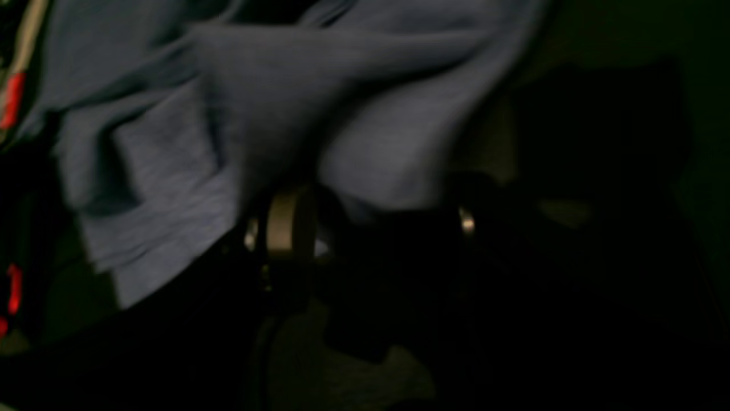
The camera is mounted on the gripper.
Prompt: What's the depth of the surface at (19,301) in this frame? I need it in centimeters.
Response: 22

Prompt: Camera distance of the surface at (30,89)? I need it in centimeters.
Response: 23

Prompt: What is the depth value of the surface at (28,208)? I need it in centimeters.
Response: 22

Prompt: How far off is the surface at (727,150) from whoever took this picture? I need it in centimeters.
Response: 8

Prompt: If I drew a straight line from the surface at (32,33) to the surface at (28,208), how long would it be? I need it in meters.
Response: 0.13

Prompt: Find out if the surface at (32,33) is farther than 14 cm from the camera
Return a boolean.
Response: True

